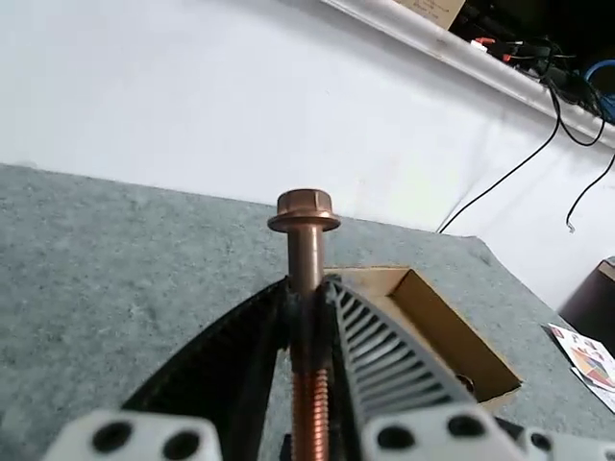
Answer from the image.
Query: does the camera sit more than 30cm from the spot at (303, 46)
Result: yes
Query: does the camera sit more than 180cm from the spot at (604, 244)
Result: no
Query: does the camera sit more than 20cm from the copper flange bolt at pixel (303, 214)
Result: no
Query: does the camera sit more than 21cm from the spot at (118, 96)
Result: yes
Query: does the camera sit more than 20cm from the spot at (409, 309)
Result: yes
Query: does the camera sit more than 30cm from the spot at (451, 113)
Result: yes
